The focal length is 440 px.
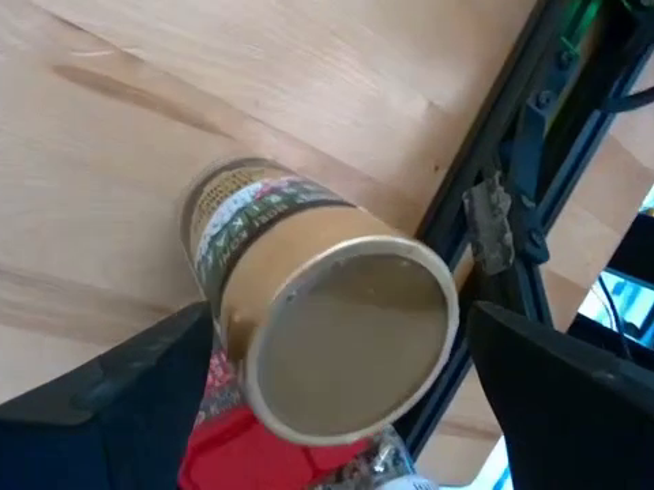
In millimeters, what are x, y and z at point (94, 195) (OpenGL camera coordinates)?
(-92, 20, -171)

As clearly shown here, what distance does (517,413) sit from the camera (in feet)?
0.301

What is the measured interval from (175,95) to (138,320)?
0.328ft

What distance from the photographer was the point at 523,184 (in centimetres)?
21.0

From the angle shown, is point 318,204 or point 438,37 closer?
point 318,204

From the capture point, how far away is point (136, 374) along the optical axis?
65 millimetres

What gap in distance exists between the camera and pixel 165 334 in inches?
3.19

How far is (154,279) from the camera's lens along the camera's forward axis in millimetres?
194

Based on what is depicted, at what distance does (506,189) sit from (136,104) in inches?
6.45

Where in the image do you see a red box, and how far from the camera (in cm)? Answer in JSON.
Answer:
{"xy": [247, 456], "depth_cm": 14.5}

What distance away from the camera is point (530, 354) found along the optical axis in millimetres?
87

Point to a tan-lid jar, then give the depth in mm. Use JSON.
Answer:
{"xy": [322, 320], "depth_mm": 109}

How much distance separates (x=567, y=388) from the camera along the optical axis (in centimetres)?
7.8

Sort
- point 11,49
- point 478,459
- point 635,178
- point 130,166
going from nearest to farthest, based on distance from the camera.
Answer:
point 11,49
point 130,166
point 635,178
point 478,459

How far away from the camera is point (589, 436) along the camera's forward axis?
0.073 metres

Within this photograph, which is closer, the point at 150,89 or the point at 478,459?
the point at 150,89

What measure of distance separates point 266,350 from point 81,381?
0.046 meters

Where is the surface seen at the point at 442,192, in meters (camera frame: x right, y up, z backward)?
(0.061, 0.028, -0.240)
